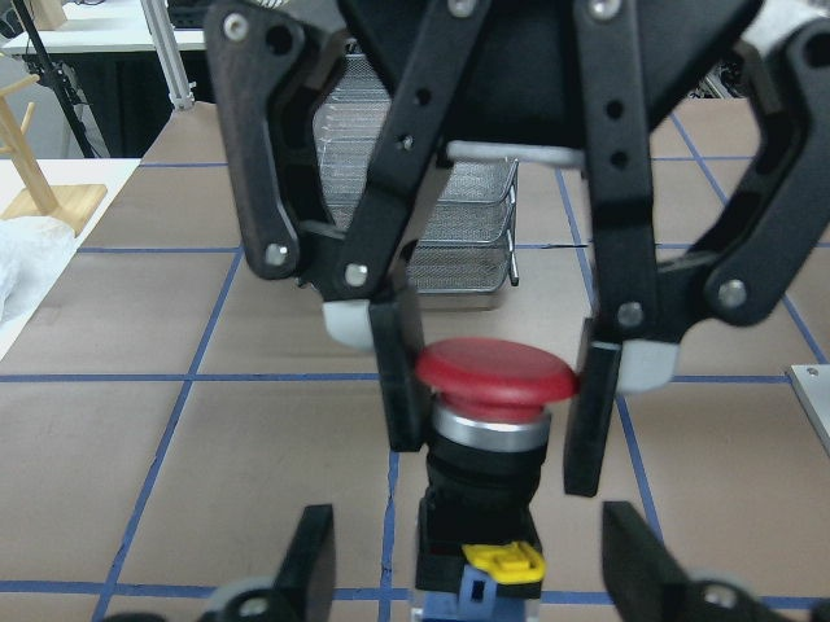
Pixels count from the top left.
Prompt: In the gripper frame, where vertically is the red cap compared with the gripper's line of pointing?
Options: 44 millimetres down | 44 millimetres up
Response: 44 millimetres up

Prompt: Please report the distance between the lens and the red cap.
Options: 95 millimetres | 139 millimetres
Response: 139 millimetres

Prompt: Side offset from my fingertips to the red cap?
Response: 6 millimetres right.

